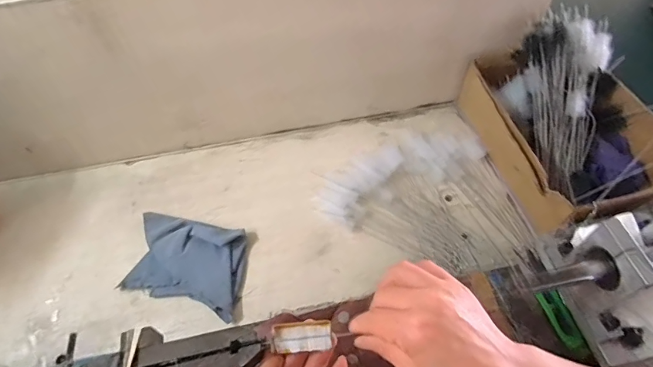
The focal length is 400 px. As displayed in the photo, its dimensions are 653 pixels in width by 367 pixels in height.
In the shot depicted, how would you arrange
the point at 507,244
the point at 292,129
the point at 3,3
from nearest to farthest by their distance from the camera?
the point at 3,3 < the point at 507,244 < the point at 292,129

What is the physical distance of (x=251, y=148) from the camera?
65.8 centimetres

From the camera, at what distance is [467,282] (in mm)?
468

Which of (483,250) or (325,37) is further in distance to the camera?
(325,37)

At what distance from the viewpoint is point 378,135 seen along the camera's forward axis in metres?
0.665

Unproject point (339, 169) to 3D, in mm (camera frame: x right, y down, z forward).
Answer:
(19, -21, 611)

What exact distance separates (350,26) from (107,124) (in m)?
0.385

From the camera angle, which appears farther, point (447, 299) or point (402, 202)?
point (402, 202)

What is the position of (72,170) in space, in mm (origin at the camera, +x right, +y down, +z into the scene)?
(-401, -20, 638)

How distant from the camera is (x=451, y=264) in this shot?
0.529 m

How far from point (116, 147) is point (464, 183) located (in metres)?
0.534

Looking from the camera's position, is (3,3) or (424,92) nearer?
(3,3)

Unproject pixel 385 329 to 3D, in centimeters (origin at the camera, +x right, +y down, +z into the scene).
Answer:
(4.2, 10.4, 28.9)

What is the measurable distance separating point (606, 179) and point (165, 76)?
618 millimetres

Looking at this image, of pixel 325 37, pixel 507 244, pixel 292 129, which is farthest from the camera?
pixel 292 129

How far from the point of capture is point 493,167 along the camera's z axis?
61.8cm

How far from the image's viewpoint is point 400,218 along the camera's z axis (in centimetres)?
56.8

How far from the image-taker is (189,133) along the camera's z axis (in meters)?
0.628

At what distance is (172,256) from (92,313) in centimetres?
11.7

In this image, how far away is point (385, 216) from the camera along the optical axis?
1.866 feet

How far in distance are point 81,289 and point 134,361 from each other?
266 mm

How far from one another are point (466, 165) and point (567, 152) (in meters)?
0.132

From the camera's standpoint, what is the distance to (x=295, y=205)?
58.4 centimetres
